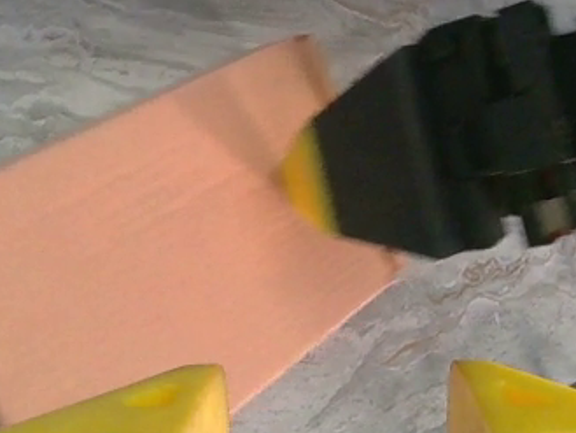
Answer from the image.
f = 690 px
The axial distance from the jaws to the box at (125, 246) is 9.9 cm.
The side-to-side move that centers the gripper on the box at (125, 246) is 6.1 cm left.
